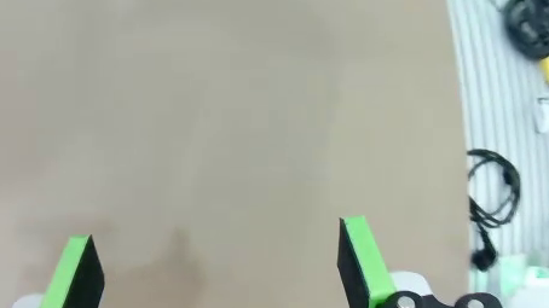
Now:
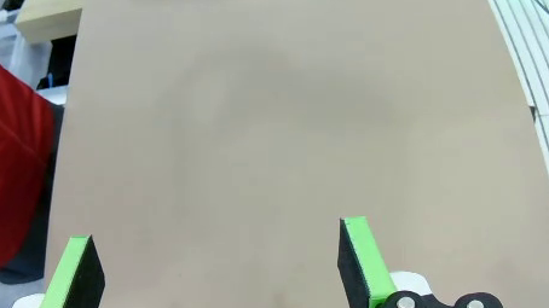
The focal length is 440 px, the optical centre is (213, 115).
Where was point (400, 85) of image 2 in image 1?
[338, 12]
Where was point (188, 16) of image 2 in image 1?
out of view
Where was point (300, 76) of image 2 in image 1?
out of view
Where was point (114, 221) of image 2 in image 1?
[6, 99]
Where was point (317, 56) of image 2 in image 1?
out of view
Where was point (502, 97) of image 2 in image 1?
[433, 53]
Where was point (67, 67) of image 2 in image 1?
out of view
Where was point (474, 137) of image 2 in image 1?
[401, 83]
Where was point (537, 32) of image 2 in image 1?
[467, 3]
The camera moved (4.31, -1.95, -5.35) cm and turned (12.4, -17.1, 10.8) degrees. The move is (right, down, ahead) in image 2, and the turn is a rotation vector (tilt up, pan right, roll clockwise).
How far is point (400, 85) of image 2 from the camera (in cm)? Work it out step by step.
Same point in image 1: (338, 12)
Lens distortion: too large to triangulate
Estimated depth ≈ 49.6 cm
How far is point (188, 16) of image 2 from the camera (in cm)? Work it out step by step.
Same point in image 1: out of view, so can't triangulate
Estimated depth ≈ 59.4 cm
